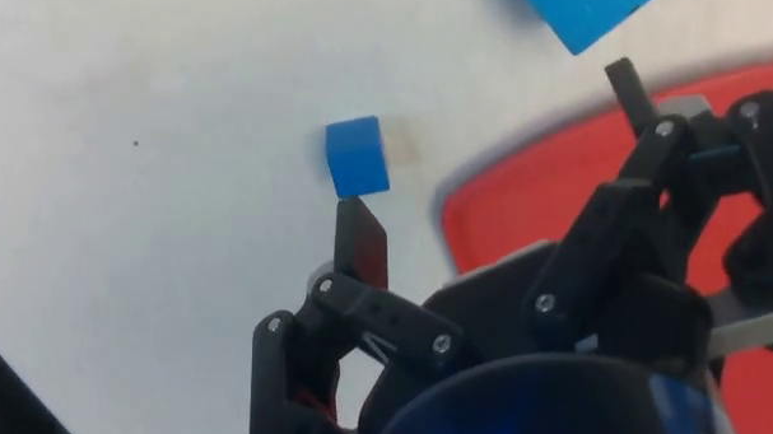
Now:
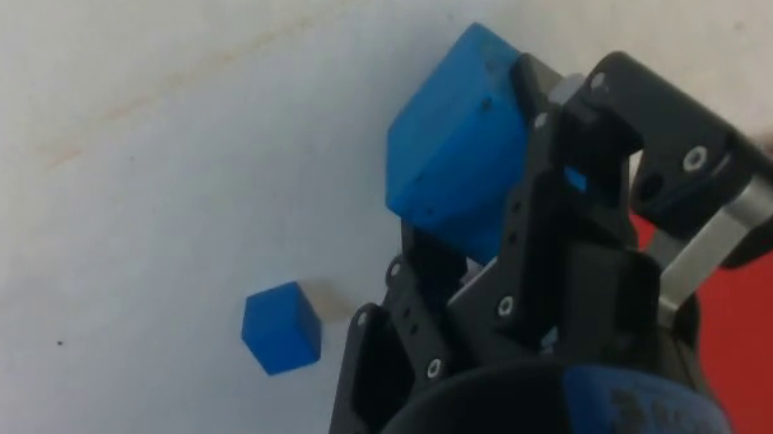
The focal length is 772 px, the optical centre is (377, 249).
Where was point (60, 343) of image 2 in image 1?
[136, 143]
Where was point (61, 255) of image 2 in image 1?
[167, 48]
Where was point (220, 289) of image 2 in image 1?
[305, 112]
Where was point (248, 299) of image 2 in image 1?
[329, 128]
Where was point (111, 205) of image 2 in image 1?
[230, 4]
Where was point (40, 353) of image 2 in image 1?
[113, 150]
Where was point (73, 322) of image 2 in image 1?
[155, 122]
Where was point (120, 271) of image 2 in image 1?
[217, 76]
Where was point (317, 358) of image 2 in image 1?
[388, 186]
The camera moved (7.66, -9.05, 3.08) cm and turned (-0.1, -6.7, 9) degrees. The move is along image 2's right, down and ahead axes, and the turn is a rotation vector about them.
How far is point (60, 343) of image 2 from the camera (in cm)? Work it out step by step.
In image 1: (136, 143)
Lens distortion: small
Without the rotation = (136, 143) rotated by (0.1, 6.7, -9) degrees = (218, 176)
Shift in y = 176 - 343 = -167 px
Pixels from centre = 176 - 249 = -73 px
Depth = (focal length * move down - pixels from centre * move ahead) / shift = (772 * (-9.05) - (-73) * 3.08) / (-167) = (-6986.6 - (-224.84)) / (-167) = -6761.76 / (-167) = 40.5 cm
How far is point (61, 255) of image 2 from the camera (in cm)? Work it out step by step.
In image 1: (167, 48)
Lens distortion: small
Without the rotation = (167, 48) rotated by (0.1, 6.7, -9) degrees = (233, 79)
Shift in y = 79 - 255 = -176 px
Pixels from centre = 79 - 249 = -170 px
Depth = (focal length * move down - pixels from centre * move ahead) / shift = (772 * (-9.05) - (-170) * 3.08) / (-176) = (-6986.6 - (-523.6)) / (-176) = -6463 / (-176) = 36.7 cm
